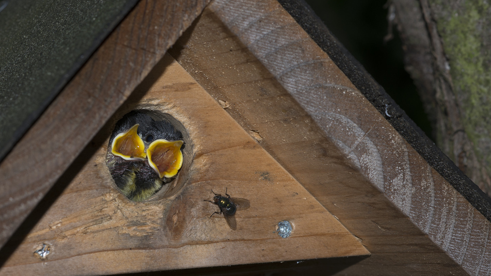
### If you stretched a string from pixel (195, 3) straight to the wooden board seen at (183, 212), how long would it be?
7.3 centimeters

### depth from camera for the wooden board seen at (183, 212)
23.7 centimeters

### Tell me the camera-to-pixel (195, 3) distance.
19.6 centimeters

